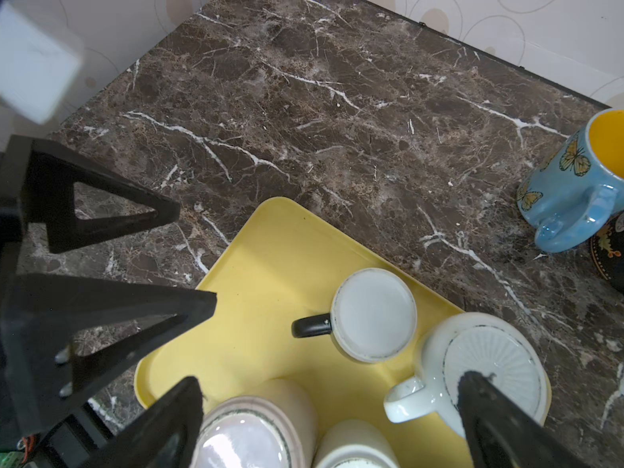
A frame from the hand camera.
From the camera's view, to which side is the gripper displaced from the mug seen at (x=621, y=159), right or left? left
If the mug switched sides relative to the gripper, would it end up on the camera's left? yes
